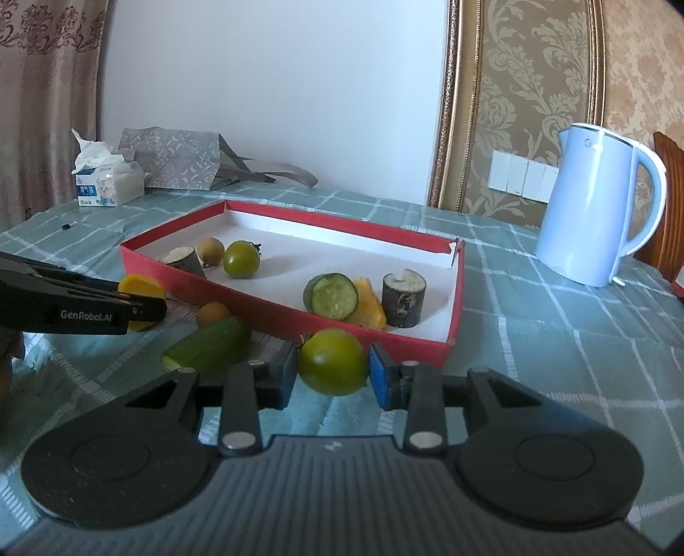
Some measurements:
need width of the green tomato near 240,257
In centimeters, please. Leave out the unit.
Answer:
3.5
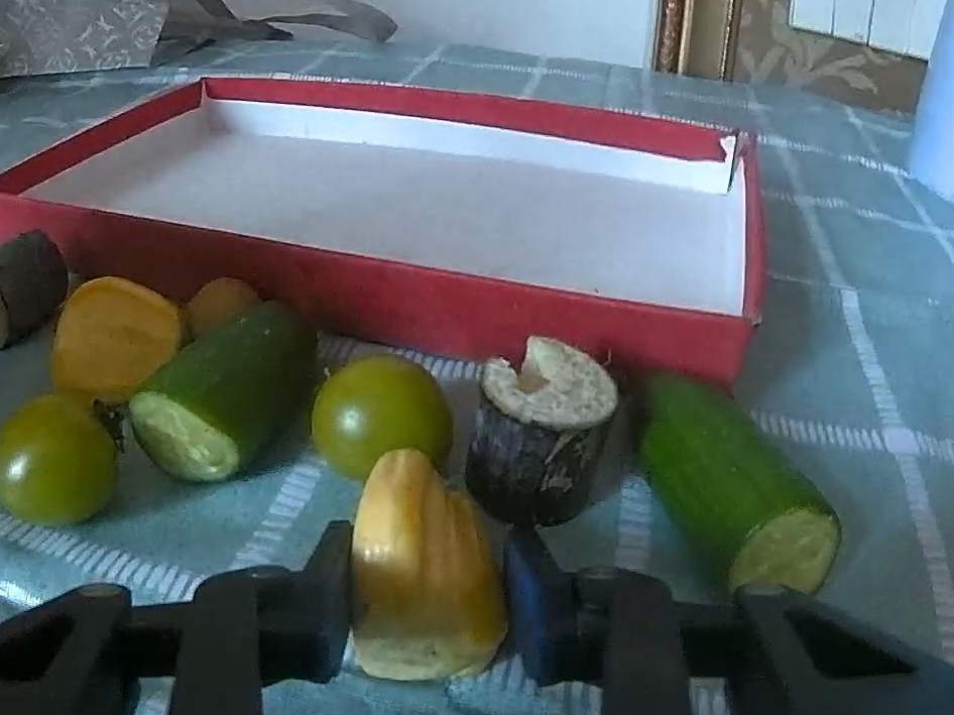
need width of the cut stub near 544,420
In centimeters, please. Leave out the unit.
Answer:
3.2
